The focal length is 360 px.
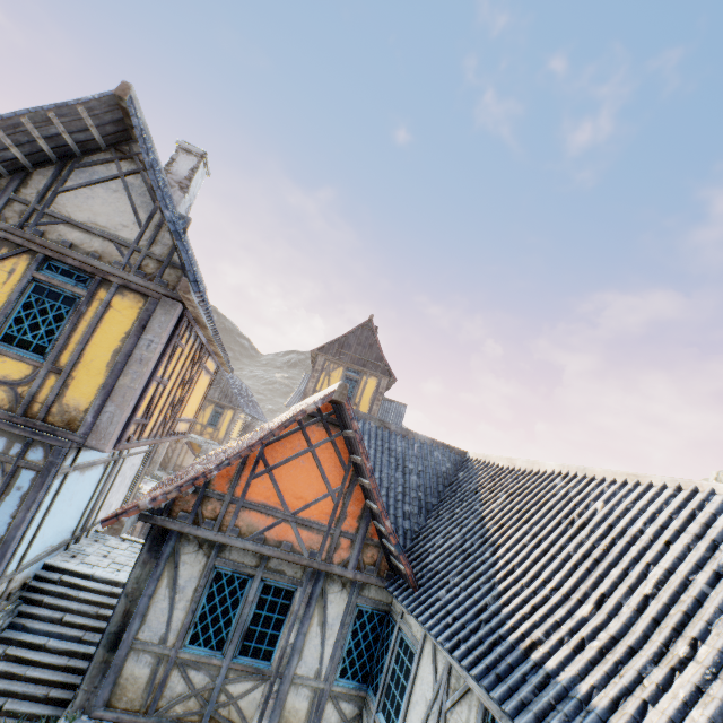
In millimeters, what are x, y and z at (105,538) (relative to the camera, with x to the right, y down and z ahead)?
(-6525, 4509, 9219)

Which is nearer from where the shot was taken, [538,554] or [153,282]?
[538,554]

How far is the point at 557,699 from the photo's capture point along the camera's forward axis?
3404mm

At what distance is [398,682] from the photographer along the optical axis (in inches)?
232

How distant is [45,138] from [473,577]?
33.9 feet

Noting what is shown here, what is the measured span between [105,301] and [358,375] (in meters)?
14.2

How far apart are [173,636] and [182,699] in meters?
0.96

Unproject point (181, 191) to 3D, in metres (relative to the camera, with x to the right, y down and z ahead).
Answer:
(-5.28, -4.98, 10.59)

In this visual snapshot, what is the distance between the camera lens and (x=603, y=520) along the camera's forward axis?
522cm

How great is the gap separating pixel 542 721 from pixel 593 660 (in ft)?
2.53

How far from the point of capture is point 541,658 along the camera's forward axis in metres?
3.84

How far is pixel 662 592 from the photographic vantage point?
152 inches

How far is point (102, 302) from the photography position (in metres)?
6.76

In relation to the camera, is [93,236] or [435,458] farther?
[435,458]

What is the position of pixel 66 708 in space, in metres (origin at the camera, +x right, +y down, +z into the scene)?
(-4.68, 5.51, 5.73)

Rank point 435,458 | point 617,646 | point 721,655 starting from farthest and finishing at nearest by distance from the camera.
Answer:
point 435,458, point 617,646, point 721,655

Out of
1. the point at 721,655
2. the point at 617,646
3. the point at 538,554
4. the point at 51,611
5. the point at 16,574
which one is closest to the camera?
the point at 721,655

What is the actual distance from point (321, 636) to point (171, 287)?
713 cm

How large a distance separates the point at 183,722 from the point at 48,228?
8799 mm

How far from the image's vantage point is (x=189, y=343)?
8789 mm

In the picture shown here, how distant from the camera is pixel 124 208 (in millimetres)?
7109

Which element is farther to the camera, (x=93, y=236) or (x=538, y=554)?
(x=93, y=236)

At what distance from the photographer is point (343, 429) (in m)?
6.75
